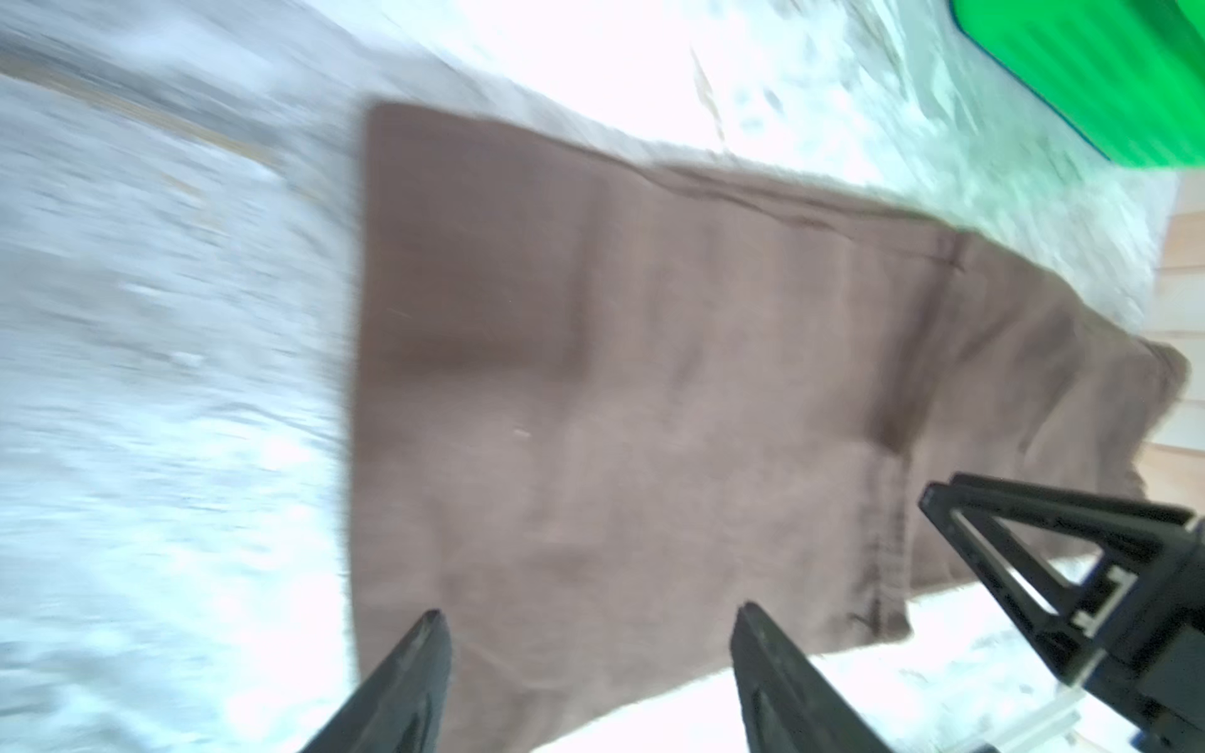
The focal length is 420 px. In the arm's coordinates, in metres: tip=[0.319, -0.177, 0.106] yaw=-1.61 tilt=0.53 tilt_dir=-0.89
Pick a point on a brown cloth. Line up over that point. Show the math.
Brown cloth: at (680, 369)
Going straight down, the gripper lands at: (494, 490)
Error right in the image ≈ 0.072 m
Error up in the image ≈ 0.048 m
Image right, in the arm's axes = (cos(yaw), sin(yaw)) = (cos(-1.61), sin(-1.61)) = (-0.039, -0.999)
Image up, in the arm's axes = (-sin(yaw), cos(yaw)) = (0.999, -0.039)
Move = error right × image right + error up × image up = 0.072 × (-0.039, -0.999) + 0.048 × (0.999, -0.039) = (0.045, -0.074) m
New position = tip + move = (0.319, -0.177) + (0.045, -0.074) = (0.364, -0.251) m
Distance to move = √(0.045² + (-0.074)²) = 0.087 m
Lined up to begin with (within 0.02 m)? 0.087 ≥ 0.02, so no
